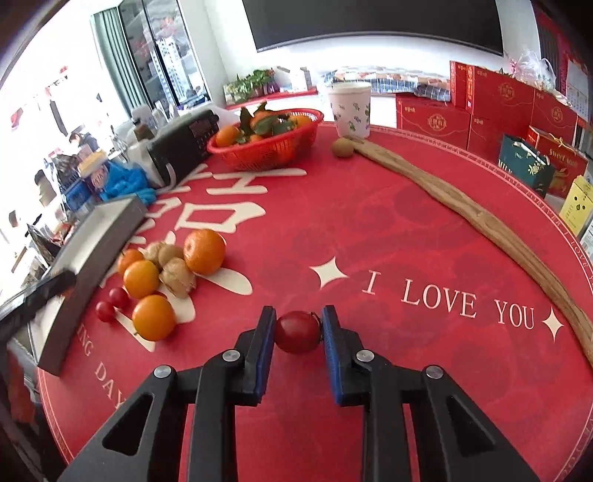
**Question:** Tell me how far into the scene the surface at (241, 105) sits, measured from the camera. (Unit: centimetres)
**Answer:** 155

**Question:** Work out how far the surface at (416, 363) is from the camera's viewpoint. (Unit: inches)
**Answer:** 4

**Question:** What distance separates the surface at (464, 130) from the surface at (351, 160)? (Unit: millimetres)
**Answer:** 1146

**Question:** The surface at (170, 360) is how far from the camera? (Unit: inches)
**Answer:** 5

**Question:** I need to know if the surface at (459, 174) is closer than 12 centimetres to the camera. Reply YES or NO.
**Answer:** NO.

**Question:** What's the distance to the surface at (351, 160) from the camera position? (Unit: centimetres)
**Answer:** 26

